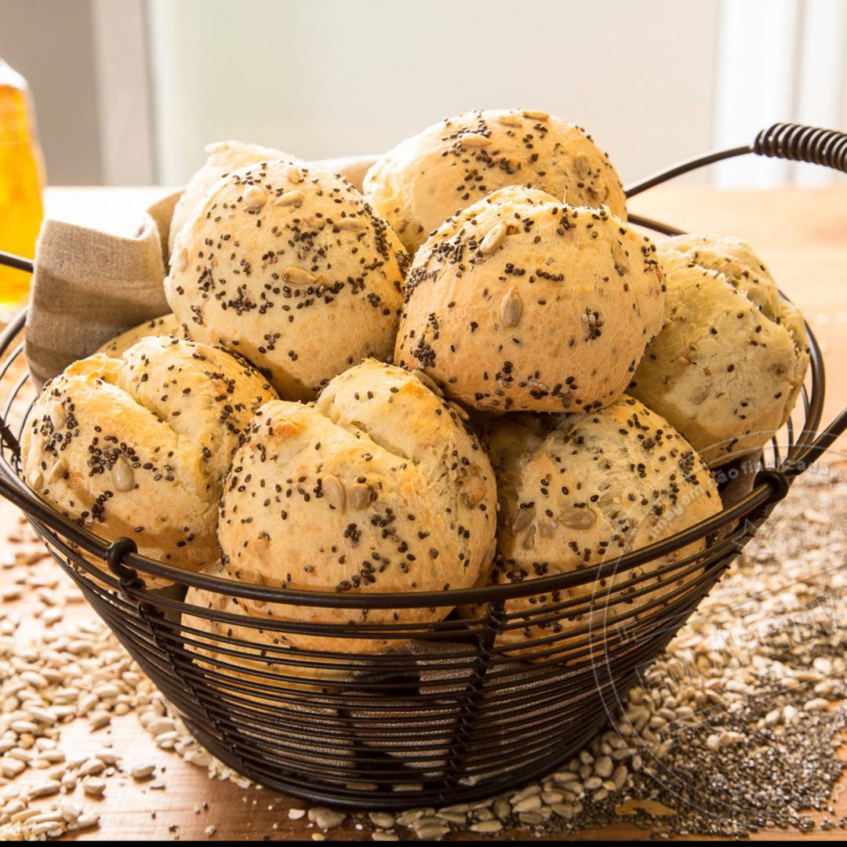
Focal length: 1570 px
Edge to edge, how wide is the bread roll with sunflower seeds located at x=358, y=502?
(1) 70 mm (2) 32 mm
(1)
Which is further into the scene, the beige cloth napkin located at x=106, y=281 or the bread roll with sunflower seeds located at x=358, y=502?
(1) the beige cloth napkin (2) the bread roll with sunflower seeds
(1)
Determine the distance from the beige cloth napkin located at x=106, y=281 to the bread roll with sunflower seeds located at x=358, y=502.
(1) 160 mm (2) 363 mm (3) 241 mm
(1)
